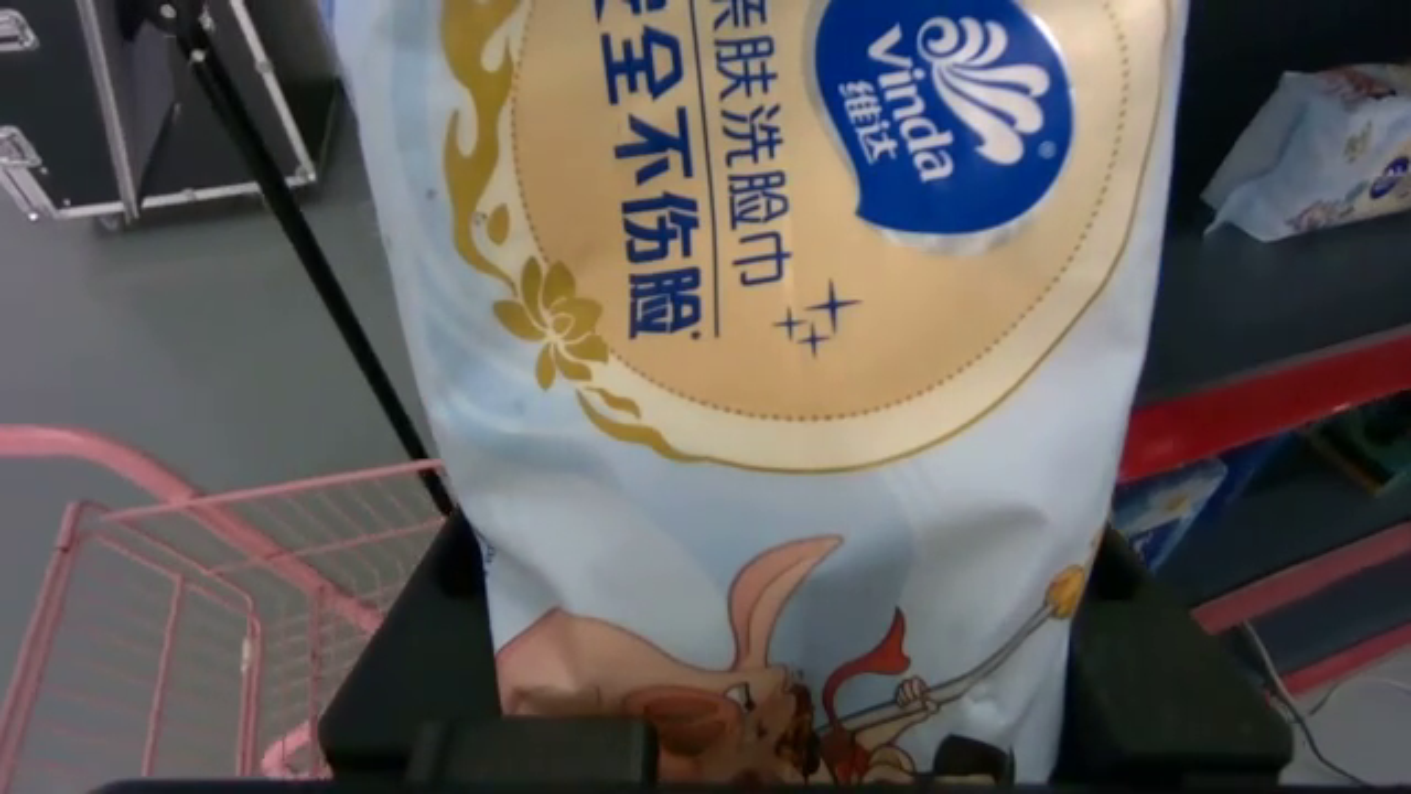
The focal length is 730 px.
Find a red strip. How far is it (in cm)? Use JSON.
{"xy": [1187, 428], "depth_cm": 43.1}
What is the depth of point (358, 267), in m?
2.096
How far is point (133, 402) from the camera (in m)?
1.751
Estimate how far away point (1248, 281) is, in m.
0.522
